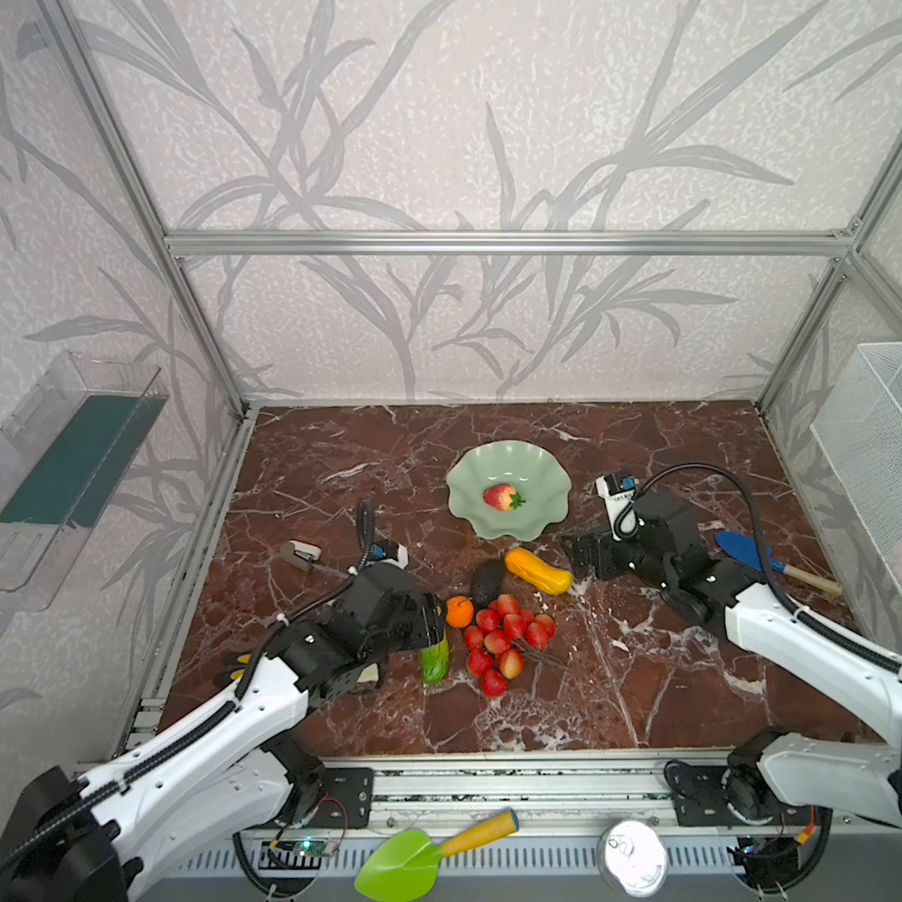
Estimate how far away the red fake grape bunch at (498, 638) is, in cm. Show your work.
Real span ~ 9.8 cm
Edge pixels: (474, 616), (522, 659)
Span in the image = sqrt((522 - 474)**2 + (659 - 616)**2) = 64 px
Focal length ~ 550 px
Distance from the camera = focal length * real span / span in the image = 550 * 9.8 / 64 = 84.2 cm
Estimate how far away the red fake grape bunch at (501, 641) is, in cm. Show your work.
Real span ~ 13.3 cm
Edge pixels: (472, 674), (530, 608)
Span in the image = sqrt((530 - 472)**2 + (674 - 608)**2) = 88 px
Distance from the camera = focal length * real span / span in the image = 550 * 13.3 / 88 = 83.1 cm
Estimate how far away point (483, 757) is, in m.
0.81
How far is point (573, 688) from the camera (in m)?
0.85
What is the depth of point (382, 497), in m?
1.08
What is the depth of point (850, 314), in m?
1.01
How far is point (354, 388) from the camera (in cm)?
125.0
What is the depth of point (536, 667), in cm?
87.3
